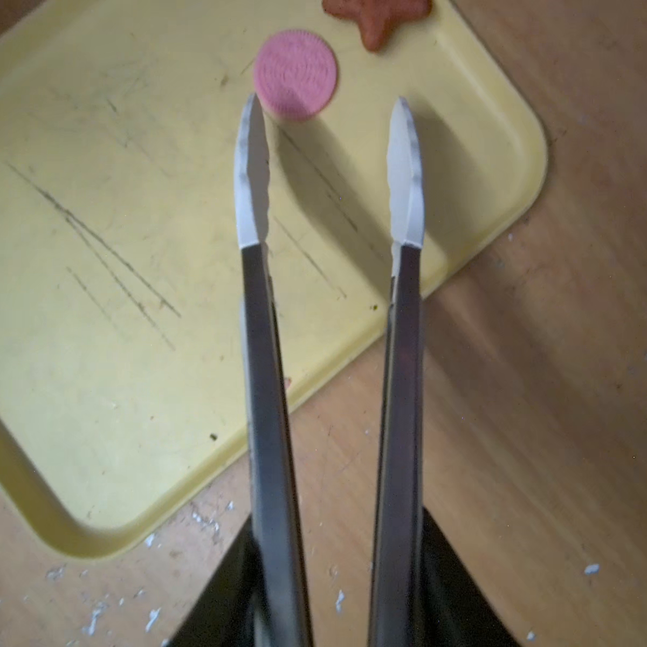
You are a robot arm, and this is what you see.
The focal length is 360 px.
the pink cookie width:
43 millimetres
